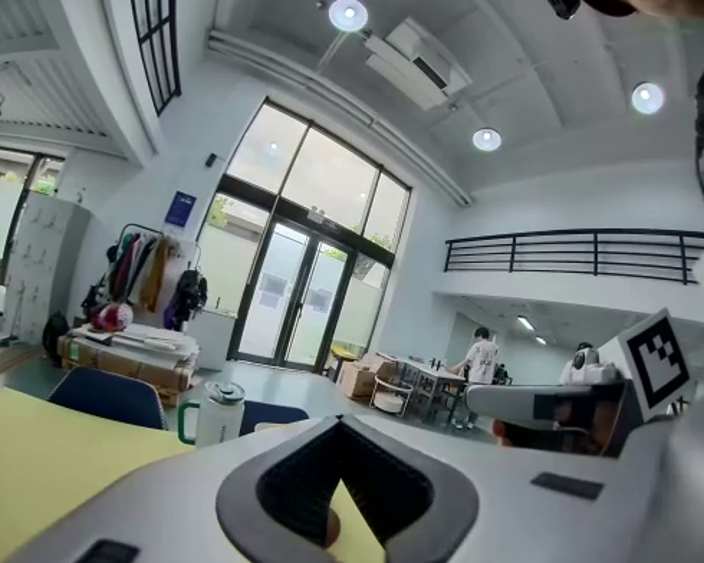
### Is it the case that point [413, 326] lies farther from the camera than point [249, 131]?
yes

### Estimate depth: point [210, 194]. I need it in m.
2.64 metres

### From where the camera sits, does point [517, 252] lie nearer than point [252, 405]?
no

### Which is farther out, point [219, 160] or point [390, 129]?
point [390, 129]

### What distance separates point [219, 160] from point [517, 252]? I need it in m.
5.38 metres

